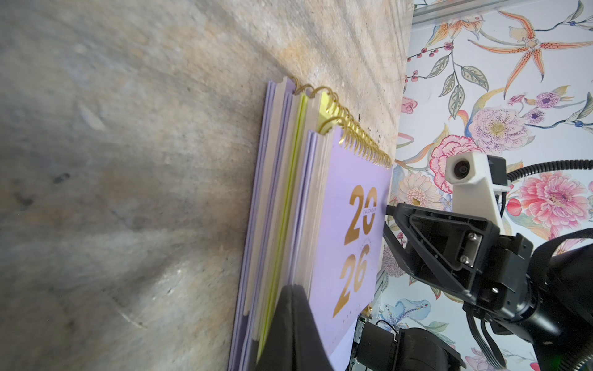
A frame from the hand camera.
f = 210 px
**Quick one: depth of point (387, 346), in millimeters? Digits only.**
341

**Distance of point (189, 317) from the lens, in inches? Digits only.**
4.1

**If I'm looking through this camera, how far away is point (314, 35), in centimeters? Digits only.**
17.2

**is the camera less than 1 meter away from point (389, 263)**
Yes.

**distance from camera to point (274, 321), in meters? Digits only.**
0.072

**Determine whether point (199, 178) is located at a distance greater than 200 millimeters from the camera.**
No.

